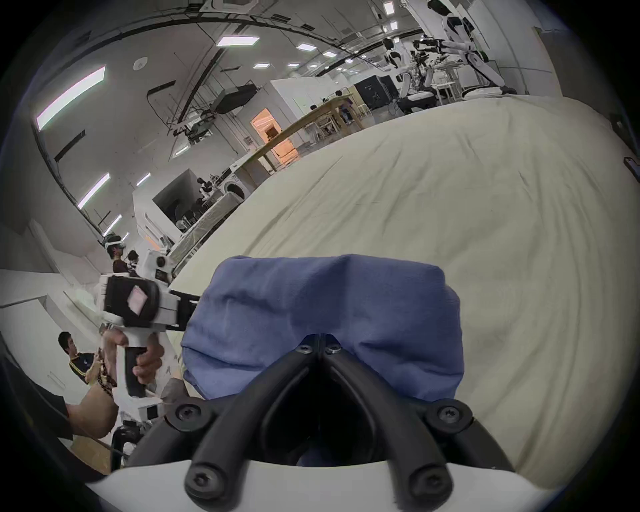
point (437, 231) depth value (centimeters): 15.7
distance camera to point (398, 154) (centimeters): 33.3
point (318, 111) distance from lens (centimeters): 143.9
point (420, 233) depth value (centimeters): 16.8
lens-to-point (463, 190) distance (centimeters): 16.9
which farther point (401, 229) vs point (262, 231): point (262, 231)
